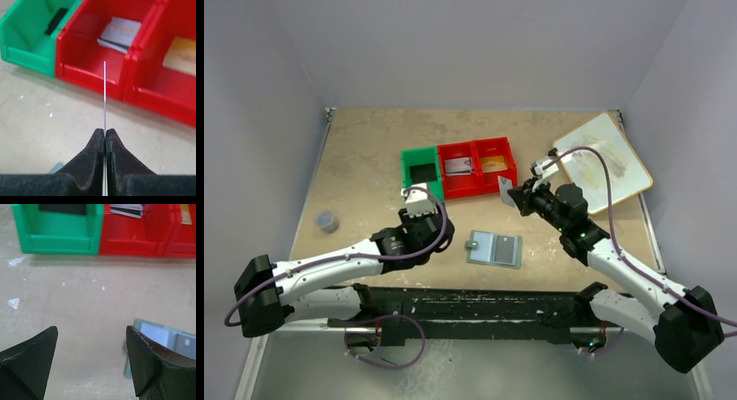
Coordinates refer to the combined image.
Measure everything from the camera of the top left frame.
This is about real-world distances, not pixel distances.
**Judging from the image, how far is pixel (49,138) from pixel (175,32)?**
approximately 27 cm

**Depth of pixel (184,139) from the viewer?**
approximately 32 cm

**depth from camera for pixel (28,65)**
approximately 40 cm

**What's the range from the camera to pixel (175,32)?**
approximately 39 cm

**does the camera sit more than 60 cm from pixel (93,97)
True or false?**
false

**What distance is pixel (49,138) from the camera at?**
approximately 36 cm

